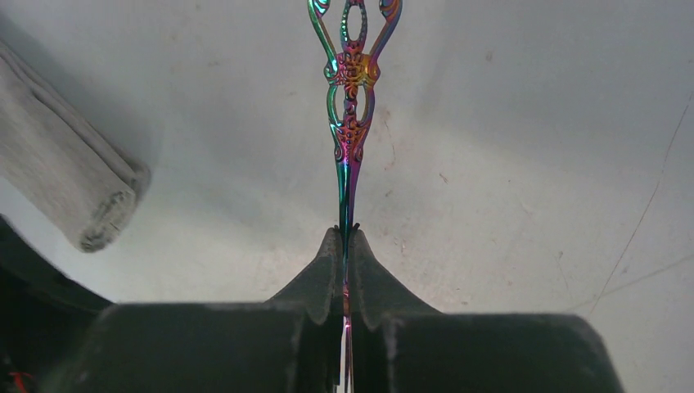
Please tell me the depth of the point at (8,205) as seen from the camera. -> 307 mm
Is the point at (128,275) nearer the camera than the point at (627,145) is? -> no
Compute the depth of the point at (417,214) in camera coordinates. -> 239 mm
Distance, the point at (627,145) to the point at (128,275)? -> 377 mm
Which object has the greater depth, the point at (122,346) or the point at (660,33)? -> the point at (660,33)
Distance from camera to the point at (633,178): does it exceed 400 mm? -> no
